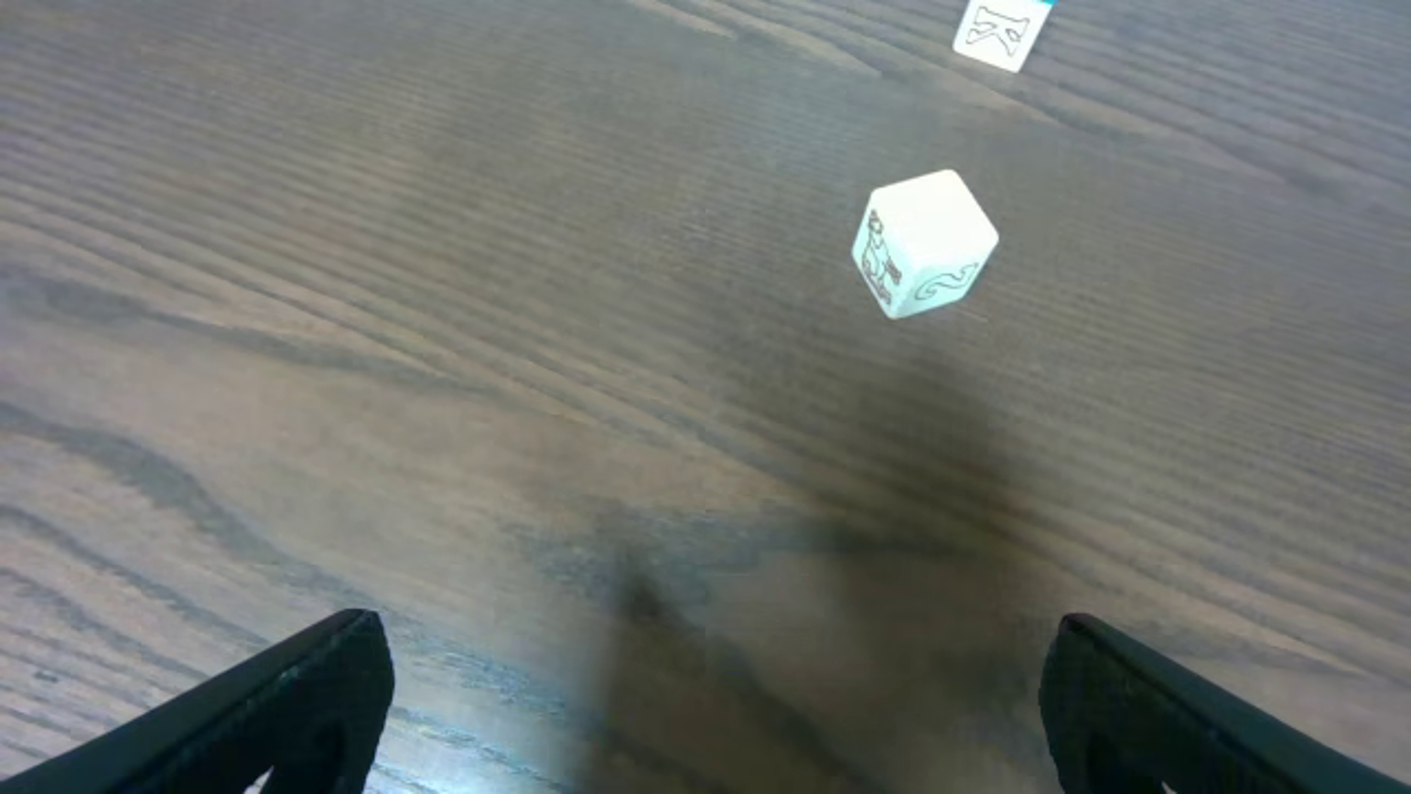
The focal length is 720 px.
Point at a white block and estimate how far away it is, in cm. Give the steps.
Location: (929, 239)
Edges: (862, 275), (980, 209)
Size in pixels = √((980 - 862)² + (275 - 209)²) = 135 px
Physical size ≈ 4.0 cm
Distance from the camera = focal length · physical size / size in pixels = 720 · 4.0 / 135 = 21.3 cm
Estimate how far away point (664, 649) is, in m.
0.183
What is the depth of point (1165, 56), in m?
0.298
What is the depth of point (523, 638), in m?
0.182
